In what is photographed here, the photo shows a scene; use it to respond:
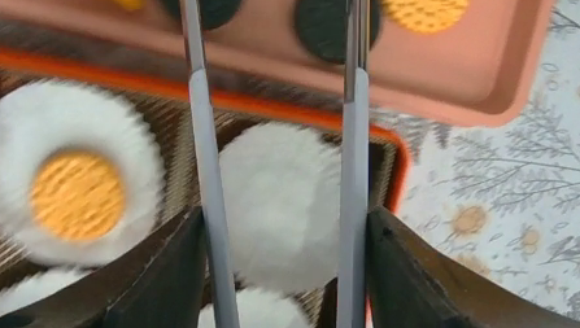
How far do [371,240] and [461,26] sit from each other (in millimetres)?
211

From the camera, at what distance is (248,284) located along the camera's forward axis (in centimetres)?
31.3

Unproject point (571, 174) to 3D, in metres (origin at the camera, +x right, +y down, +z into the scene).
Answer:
(0.178, 0.007, 0.355)

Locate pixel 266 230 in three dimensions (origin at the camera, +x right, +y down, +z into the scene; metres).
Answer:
(-0.013, 0.038, 0.322)

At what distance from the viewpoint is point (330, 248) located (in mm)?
324

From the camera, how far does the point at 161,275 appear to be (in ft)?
0.325

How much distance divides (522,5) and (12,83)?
0.270m

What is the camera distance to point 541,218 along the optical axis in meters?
0.359

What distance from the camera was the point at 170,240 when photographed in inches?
4.60

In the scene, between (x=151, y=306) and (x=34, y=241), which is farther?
(x=34, y=241)

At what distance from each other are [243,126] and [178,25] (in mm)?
62

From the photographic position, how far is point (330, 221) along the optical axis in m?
0.326

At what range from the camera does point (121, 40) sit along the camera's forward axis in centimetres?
26.5

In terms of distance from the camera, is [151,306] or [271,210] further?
[271,210]

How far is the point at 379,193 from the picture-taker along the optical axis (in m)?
0.292

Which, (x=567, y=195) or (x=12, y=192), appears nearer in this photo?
(x=12, y=192)

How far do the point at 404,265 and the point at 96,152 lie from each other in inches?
9.18

